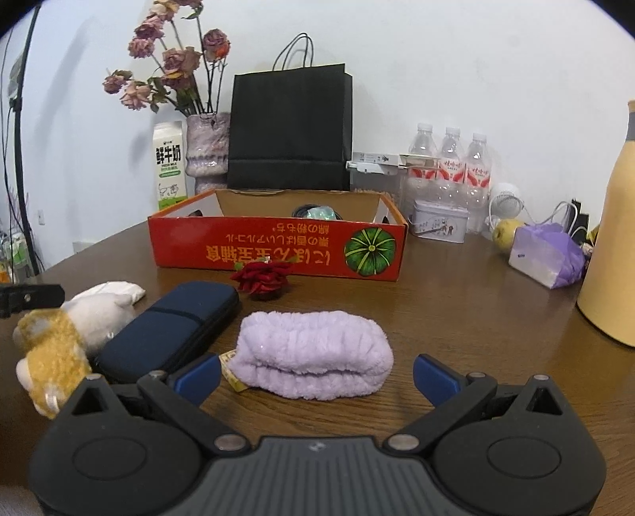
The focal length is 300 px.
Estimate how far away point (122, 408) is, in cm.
6.1
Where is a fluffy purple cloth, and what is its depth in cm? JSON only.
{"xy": [313, 353], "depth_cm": 17.0}
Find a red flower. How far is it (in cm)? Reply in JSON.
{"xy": [262, 280], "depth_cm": 28.1}
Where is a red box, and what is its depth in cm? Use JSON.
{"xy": [278, 248], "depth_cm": 33.9}
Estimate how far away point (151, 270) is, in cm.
36.2
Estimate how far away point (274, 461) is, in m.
0.050
